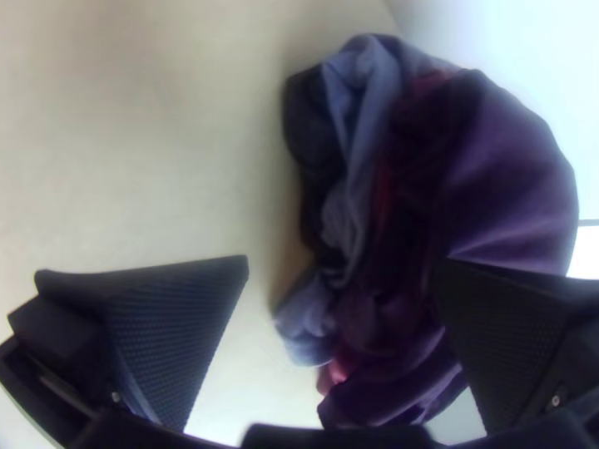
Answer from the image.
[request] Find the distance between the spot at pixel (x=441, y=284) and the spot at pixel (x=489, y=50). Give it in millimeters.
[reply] 425 mm.
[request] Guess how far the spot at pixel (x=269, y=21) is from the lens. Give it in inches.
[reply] 6.4 in.
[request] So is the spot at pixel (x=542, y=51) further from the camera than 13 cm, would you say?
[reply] Yes.
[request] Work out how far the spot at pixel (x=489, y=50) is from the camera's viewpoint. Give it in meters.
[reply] 0.301 m.
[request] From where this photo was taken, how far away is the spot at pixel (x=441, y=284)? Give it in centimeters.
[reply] 8.7 cm.
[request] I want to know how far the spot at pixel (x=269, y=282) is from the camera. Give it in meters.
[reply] 0.175 m.
